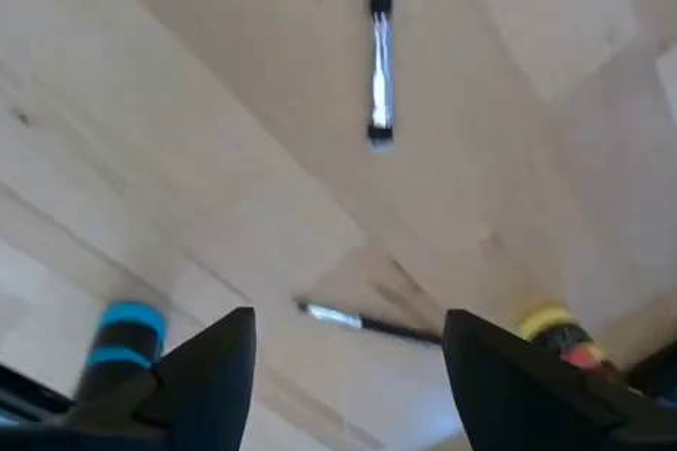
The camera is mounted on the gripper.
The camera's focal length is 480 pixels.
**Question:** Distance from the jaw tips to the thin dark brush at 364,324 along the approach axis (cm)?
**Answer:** 13.2 cm.

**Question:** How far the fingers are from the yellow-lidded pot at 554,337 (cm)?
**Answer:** 19.3 cm.

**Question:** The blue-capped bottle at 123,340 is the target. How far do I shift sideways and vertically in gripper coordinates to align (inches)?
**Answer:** 3.7 in left / 2.2 in down.

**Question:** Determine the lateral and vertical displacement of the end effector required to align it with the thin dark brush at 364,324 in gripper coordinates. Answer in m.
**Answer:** 0.019 m right / 0.074 m down.

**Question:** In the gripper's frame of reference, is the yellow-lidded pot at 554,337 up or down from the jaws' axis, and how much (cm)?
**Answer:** 7.9 cm down.

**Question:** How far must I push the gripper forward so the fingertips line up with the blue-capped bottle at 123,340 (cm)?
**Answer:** 8.8 cm.

